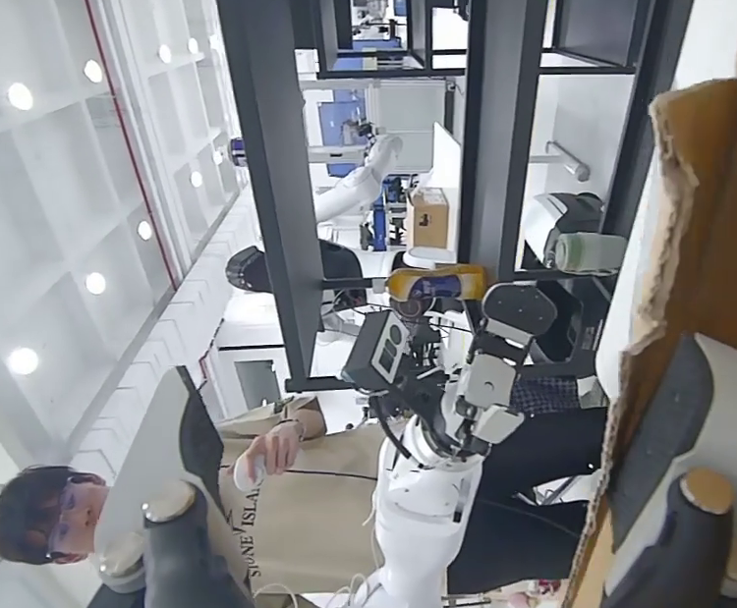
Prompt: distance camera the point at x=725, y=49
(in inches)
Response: approx. 13.3 in

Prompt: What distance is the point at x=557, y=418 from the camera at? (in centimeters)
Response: approx. 105.0 cm

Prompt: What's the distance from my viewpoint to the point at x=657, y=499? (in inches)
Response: approx. 2.7 in

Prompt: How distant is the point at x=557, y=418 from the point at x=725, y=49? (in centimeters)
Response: approx. 87.4 cm

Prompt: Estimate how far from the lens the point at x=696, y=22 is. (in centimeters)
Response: approx. 37.4 cm

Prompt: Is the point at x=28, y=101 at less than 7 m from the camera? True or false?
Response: true

